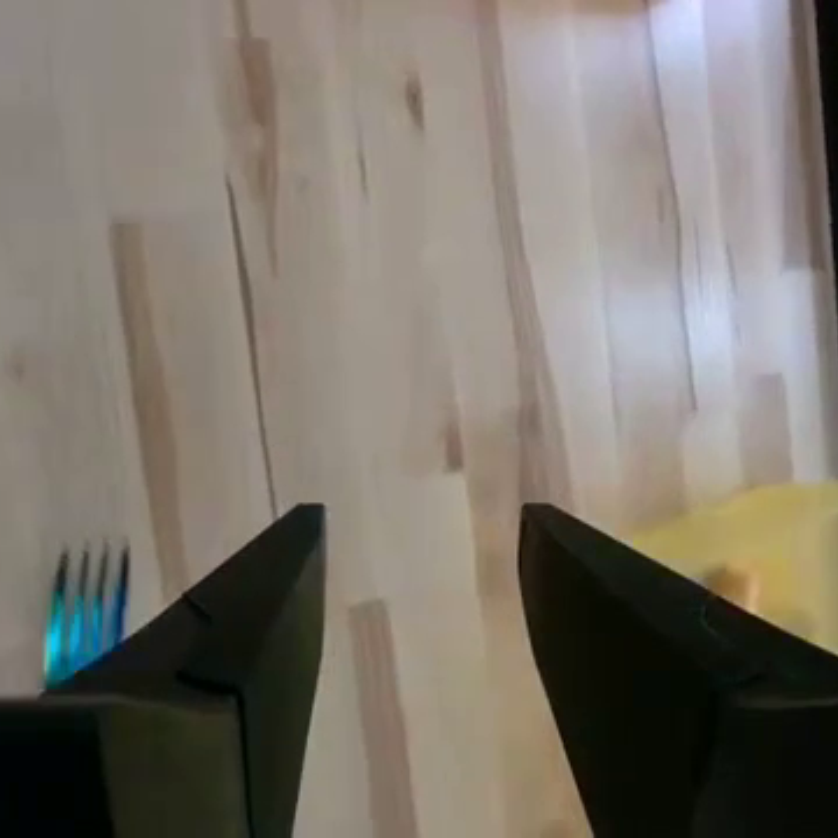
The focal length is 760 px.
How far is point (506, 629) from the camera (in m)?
0.339
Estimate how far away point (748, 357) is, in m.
0.410
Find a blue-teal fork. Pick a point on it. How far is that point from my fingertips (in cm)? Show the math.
Where the fingertips would meet: at (444, 546), depth ≈ 10.9 cm
Blue-teal fork: at (89, 594), depth ≈ 25.7 cm
Ahead = object depth - fingertip depth = 25.7 - 10.9 = 14.8 cm
Right of the fingertips ≈ -10.6 cm
Down from the fingertips ≈ 4.2 cm
Distance = √(ahead² + right² + down²) = √(14.8² + (-10.6)² + 4.2²) = 18.7 cm
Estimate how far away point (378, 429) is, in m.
0.307
